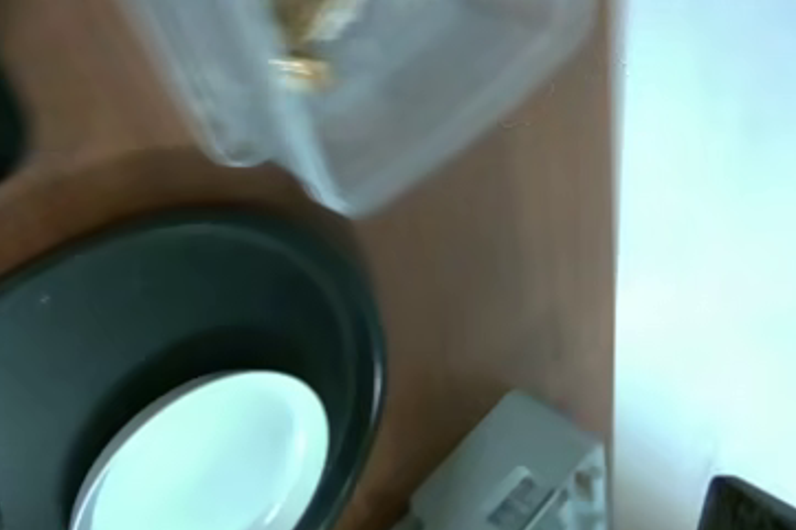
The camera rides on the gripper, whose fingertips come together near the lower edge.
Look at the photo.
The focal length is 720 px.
Q1. What's the approach distance from the fingertips to the round tray at column 196, row 295?
A1. around 28cm

Q2. Can you confirm the round tray at column 196, row 295 lies to the right of the end effector?
A2. nope

